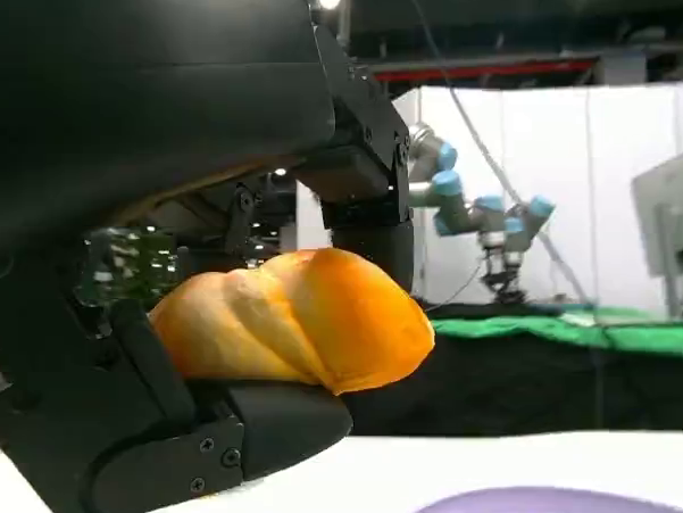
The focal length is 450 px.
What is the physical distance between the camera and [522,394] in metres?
0.74

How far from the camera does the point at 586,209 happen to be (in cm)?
202.4

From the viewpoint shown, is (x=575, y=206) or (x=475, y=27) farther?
(x=475, y=27)

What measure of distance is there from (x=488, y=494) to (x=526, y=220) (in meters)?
1.24

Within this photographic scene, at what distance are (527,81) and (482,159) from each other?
96.48 inches

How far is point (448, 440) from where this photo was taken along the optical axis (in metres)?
0.46

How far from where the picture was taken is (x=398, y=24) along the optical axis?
350.6 cm

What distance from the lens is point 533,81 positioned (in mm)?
4009

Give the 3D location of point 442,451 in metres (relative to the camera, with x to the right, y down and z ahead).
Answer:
(0.098, 0.189, 0.429)

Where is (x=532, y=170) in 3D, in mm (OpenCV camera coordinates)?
(886, -403, 2077)

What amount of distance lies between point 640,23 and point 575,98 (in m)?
2.10

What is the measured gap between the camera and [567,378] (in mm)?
738

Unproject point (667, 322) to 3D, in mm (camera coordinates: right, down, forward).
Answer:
(558, 113, 754)

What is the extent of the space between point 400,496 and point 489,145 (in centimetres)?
202.0

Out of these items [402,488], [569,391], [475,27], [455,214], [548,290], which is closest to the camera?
[402,488]

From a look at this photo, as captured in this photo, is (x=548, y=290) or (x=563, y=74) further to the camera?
(x=563, y=74)

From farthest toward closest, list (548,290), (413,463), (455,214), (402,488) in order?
(548,290)
(455,214)
(413,463)
(402,488)

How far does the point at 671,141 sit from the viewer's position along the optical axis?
2.01m

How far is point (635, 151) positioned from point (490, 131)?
0.66 metres

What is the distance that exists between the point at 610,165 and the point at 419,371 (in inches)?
69.86

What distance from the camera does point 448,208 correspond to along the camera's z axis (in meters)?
1.19

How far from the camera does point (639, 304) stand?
1.93m

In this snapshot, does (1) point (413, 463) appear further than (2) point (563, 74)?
No
